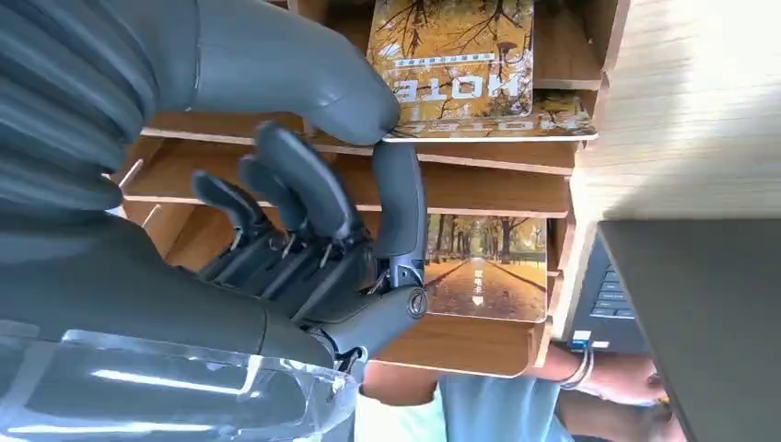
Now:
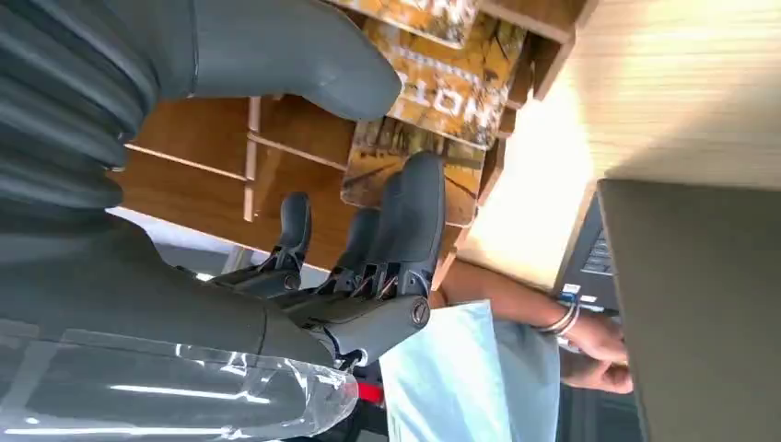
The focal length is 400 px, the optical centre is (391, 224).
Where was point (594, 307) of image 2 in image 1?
[606, 350]
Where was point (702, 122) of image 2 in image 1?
[694, 157]
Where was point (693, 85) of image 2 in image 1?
[682, 123]
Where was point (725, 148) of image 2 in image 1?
[720, 181]
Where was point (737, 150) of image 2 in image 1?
[731, 182]
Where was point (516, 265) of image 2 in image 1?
hidden
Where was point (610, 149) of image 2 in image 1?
[609, 190]
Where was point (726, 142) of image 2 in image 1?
[720, 175]
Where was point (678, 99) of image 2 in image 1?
[668, 138]
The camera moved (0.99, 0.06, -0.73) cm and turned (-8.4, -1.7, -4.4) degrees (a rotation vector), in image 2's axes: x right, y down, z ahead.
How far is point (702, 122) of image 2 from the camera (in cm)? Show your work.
Match in image 1: (694, 157)
Lens distortion: small
Without the rotation = (694, 157) rotated by (8.4, 1.7, 4.4) degrees = (730, 118)
Disparity in x = 730 − 702 = 28 px
Pixels from centre = 730 − 391 = 339 px
Depth = (focal length × move right − pixels from centre × move ahead) ÷ disparity = (400 × 0.99 − 339 × (-0.73)) ÷ 28 = (396 − (-247.47)) ÷ 28 = 643.47 ÷ 28 = 23.0 cm
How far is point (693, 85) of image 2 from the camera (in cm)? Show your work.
Match in image 1: (682, 123)
Lens distortion: small
Without the rotation = (682, 123) rotated by (8.4, 1.7, 4.4) degrees = (724, 80)
Disparity in x = 724 − 693 = 31 px
Pixels from centre = 724 − 391 = 333 px
Depth = (focal length × move right − pixels from centre × move ahead) ÷ disparity = (400 × 0.99 − 333 × (-0.73)) ÷ 31 = (396 − (-243.09)) ÷ 31 = 639.09 ÷ 31 = 20.6 cm
